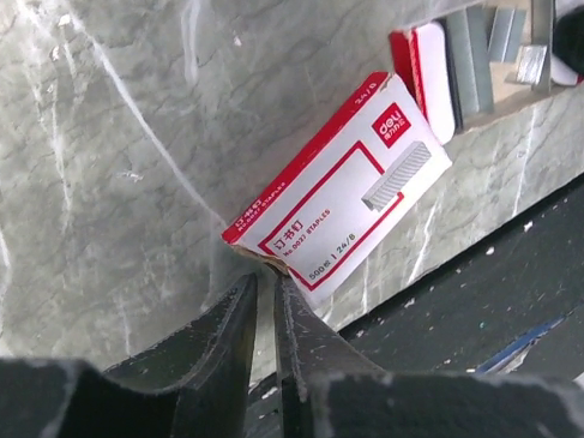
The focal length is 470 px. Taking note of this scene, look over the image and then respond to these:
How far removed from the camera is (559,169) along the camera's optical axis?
0.195m

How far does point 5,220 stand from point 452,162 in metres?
0.142

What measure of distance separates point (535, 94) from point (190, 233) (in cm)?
12.8

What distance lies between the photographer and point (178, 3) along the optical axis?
0.115 meters

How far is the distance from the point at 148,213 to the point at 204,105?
0.034m

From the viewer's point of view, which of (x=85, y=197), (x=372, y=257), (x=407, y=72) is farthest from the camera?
(x=372, y=257)

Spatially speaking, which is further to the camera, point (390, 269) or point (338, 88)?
point (390, 269)

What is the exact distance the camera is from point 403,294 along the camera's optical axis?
184 millimetres

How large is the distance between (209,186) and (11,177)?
0.164 ft

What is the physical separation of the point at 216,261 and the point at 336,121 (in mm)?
55

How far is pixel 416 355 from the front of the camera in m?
0.196

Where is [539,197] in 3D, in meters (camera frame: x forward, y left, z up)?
(0.195, -0.102, 0.009)

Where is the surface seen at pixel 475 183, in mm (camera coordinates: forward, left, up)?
(177, -69, 13)

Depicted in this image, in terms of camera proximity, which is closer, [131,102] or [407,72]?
[131,102]

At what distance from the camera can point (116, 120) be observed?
0.118 m

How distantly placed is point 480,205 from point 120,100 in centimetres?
13.5

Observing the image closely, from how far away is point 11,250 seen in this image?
11.8cm

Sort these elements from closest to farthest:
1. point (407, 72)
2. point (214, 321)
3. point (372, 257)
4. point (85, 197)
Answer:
point (214, 321), point (85, 197), point (407, 72), point (372, 257)

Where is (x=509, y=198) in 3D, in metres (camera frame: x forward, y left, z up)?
(0.188, -0.086, 0.008)

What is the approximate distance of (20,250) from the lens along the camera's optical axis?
11.9 cm

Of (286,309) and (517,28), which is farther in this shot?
(517,28)

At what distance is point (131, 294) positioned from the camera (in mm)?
136

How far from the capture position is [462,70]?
5.98 inches
